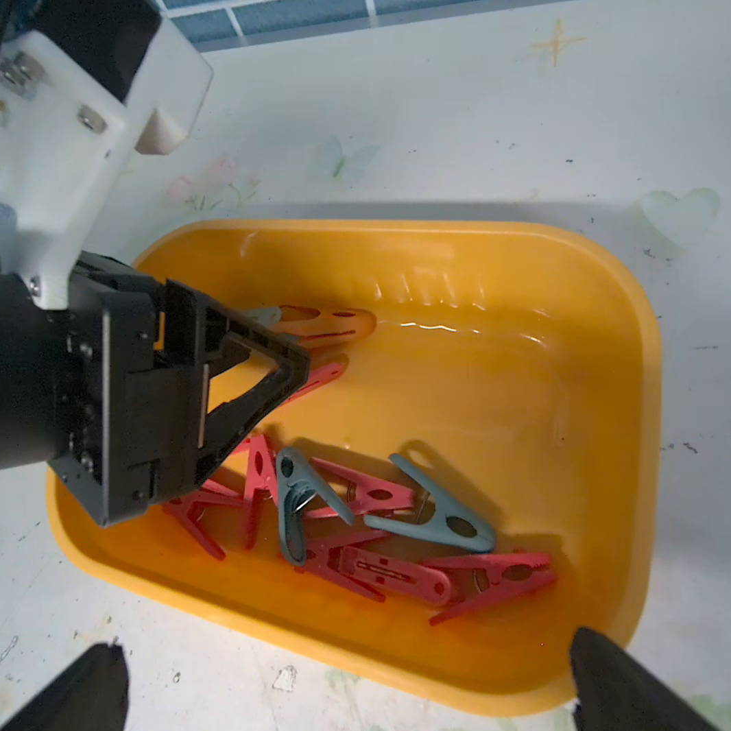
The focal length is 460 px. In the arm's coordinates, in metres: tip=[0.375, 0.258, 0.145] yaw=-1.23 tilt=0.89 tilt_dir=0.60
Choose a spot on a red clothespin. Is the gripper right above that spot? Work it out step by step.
Red clothespin: at (404, 577)
Going straight down, the gripper lands at: (414, 627)
Gap right in the image ≈ -0.006 m
Gap up in the image ≈ 0.018 m
Image right, in the arm's axes = (cos(yaw), sin(yaw)) = (cos(-1.23), sin(-1.23)) = (0.334, -0.942)
Image up, in the arm's axes = (-sin(yaw), cos(yaw)) = (0.942, 0.334)
Move = gap right × image right + gap up × image up = -0.006 × (0.334, -0.942) + 0.018 × (0.942, 0.334) = (0.015, 0.012) m
New position = tip + move = (0.375, 0.258) + (0.015, 0.012) = (0.390, 0.270) m
Length of the move = √(0.015² + 0.012²) = 0.019 m
Lined up (within 0.02 m)? 0.019 < 0.02, so yes
